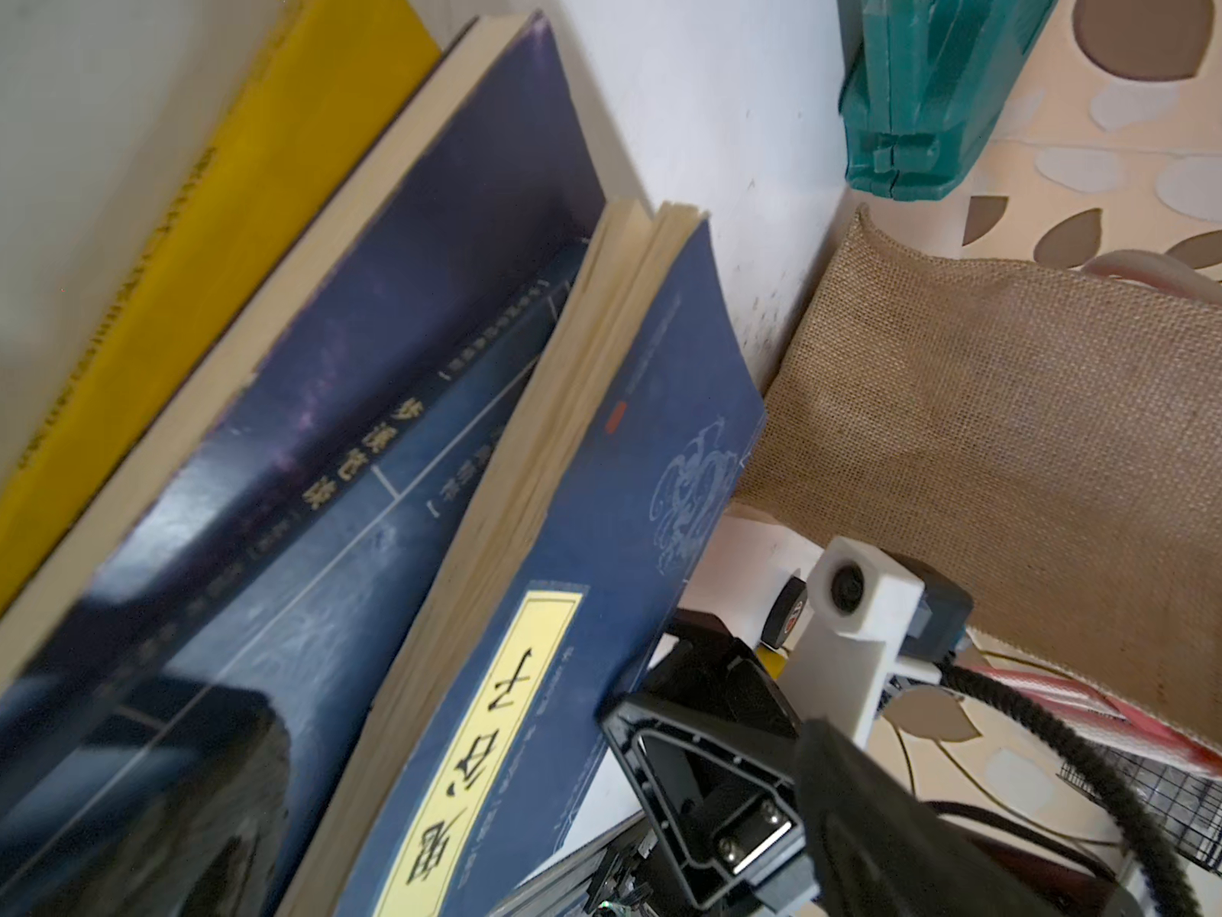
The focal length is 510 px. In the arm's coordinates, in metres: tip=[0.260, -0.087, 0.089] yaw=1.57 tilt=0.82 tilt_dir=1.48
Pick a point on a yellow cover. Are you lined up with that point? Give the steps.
Yellow cover: at (348, 55)
Where the gripper would land if lowered vertically: (470, 676)
Error right in the image ≈ 0.015 m, after correcting for the viewing angle (in raw pixels, the point is left of the landing spot)
Error up in the image ≈ 0.103 m
Image right, in the arm's axes = (cos(yaw), sin(yaw)) = (cos(1.57), sin(1.57)) = (0.001, 1.000)
Image up, in the arm's axes = (-sin(yaw), cos(yaw)) = (-1.000, 0.001)
Move = error right × image right + error up × image up = 0.015 × (0.001, 1.000) + 0.103 × (-1.000, 0.001) = (-0.103, 0.015) m
Goal = tip + move = (0.260, -0.087) + (-0.103, 0.015) = (0.157, -0.072) m
Length of the move = √((-0.103)² + 0.015²) = 0.104 m
Lined up (within 0.02 m)? 0.104 ≥ 0.02, so no
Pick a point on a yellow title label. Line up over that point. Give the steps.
Yellow title label: at (425, 864)
Where the gripper would land if lowered vertically: (470, 676)
Error right in the image ≈ -0.018 m
Error up in the image ≈ -0.049 m
Image right, in the arm's axes = (cos(yaw), sin(yaw)) = (cos(1.57), sin(1.57)) = (0.001, 1.000)
Image up, in the arm's axes = (-sin(yaw), cos(yaw)) = (-1.000, 0.001)
Move = error right × image right + error up × image up = -0.018 × (0.001, 1.000) + (-0.049) × (-1.000, 0.001) = (0.049, -0.018) m
Goal = tip + move = (0.260, -0.087) + (0.049, -0.018) = (0.309, -0.105) m
Length of the move = √(0.049² + (-0.018)²) = 0.052 m
Lined up before the move (within 0.02 m)? 0.052 ≥ 0.02, so no
